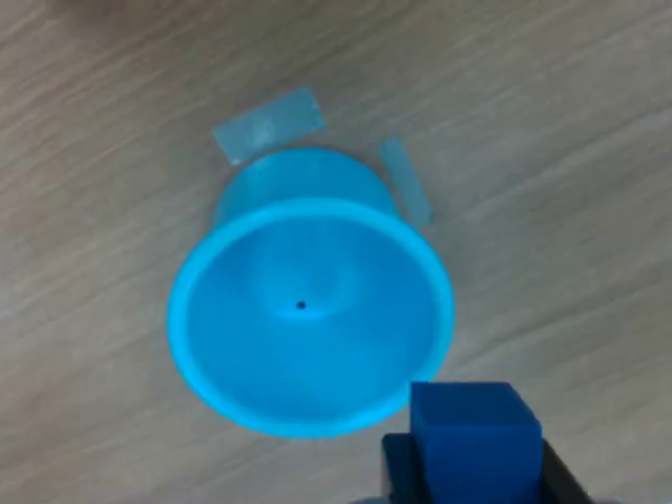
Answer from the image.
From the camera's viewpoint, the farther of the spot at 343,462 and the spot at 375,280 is the spot at 343,462.
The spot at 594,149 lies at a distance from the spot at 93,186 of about 0.21 m.
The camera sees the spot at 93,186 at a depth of 0.27 m.
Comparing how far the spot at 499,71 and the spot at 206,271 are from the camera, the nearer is the spot at 206,271.
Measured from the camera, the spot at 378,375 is 0.25 m away.
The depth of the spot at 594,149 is 0.28 m.
